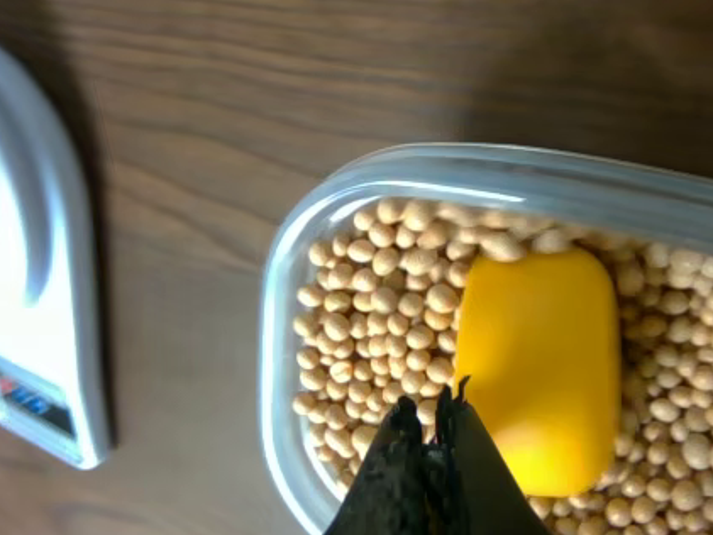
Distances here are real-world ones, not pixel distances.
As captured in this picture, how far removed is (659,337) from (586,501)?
0.160 feet

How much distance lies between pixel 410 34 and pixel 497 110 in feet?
0.125

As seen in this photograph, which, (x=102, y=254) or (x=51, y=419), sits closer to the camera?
(x=102, y=254)

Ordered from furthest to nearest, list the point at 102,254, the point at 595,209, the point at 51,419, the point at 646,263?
the point at 51,419 → the point at 102,254 → the point at 646,263 → the point at 595,209

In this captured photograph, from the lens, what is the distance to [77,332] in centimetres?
28.0

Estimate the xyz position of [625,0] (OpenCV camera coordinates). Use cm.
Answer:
(7.5, -7.4, 14.4)

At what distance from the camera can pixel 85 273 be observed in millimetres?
275

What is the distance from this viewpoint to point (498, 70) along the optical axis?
166mm

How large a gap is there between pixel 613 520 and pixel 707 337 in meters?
0.055

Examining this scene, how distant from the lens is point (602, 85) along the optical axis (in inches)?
6.03

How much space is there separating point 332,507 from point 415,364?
0.176ft

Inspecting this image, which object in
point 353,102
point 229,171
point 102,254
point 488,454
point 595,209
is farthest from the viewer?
point 102,254

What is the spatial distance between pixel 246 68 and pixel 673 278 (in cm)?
16.6

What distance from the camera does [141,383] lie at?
0.989 ft

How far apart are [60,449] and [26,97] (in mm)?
195

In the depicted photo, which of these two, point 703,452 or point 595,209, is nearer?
point 595,209

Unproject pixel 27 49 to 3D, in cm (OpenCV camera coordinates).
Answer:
(-15.1, -10.1, 26.7)

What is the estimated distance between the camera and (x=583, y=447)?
4.56 inches

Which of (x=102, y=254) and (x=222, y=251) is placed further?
(x=102, y=254)

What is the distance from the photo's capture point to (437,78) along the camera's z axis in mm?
176

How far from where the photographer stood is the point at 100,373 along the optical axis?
304 millimetres

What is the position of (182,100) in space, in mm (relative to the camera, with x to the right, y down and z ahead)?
(-71, -68, 231)

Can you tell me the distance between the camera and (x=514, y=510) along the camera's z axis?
6.4 centimetres
